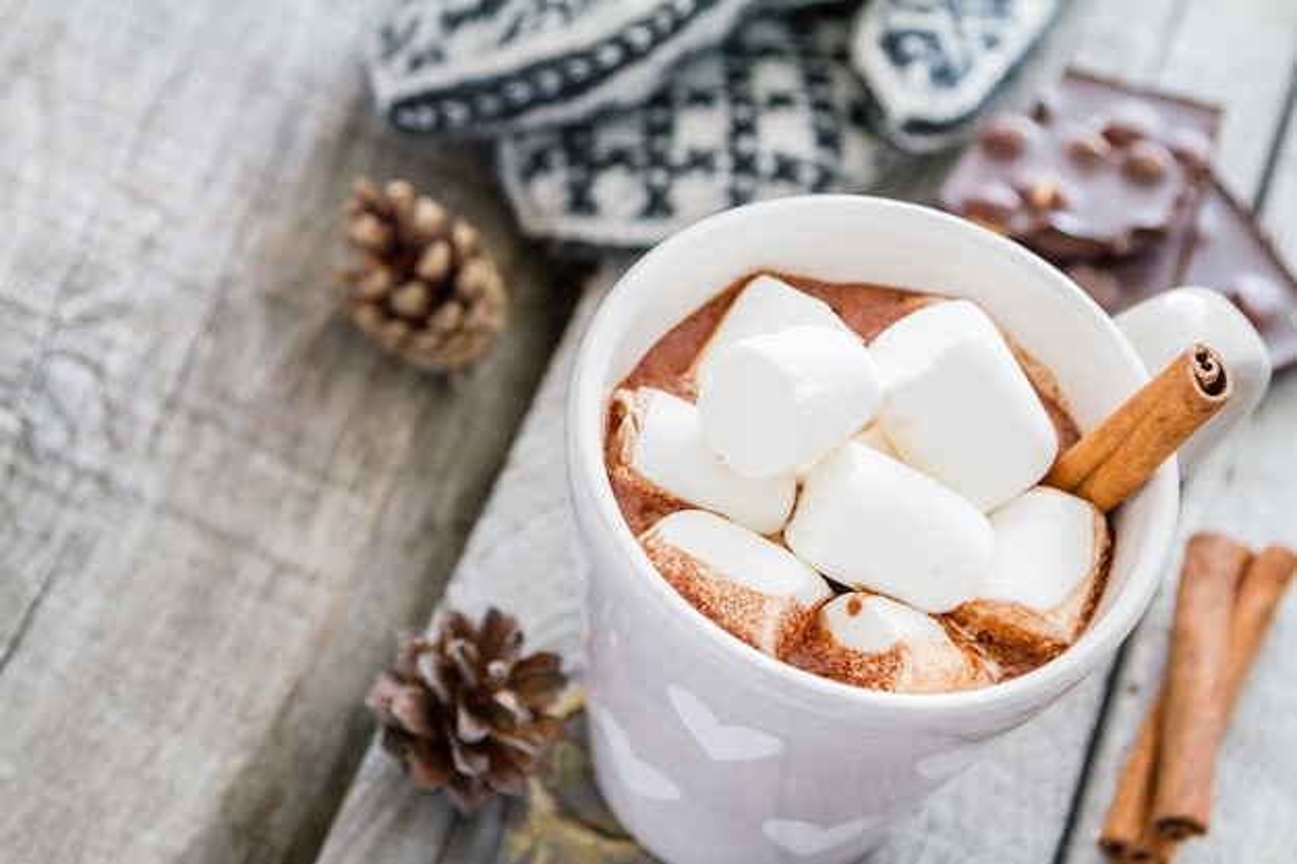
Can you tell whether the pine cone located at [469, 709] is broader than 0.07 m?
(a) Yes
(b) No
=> b
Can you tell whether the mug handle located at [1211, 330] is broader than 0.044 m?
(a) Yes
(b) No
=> b
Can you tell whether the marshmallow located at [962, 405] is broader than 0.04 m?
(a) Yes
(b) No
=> b
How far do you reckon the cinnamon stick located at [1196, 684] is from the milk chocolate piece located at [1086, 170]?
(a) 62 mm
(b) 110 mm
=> b
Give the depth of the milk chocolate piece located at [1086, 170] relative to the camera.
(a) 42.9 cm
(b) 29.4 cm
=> a
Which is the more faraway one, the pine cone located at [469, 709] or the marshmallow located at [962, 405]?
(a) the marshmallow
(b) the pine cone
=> b
